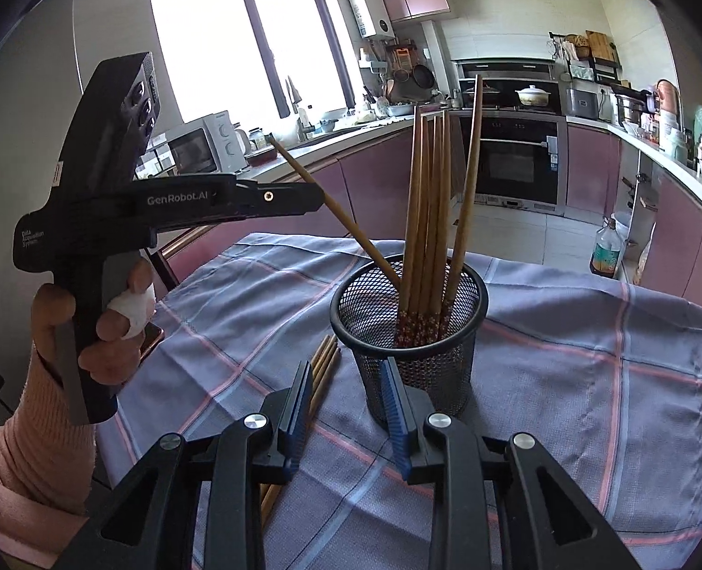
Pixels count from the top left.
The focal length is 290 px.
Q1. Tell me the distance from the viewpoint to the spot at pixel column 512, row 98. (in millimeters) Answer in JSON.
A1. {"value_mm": 1604}

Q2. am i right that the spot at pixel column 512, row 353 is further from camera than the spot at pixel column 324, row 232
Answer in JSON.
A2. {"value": false}

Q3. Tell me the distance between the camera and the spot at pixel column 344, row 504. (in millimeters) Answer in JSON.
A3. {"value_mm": 147}

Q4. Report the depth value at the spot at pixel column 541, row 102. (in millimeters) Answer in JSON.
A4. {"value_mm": 1412}

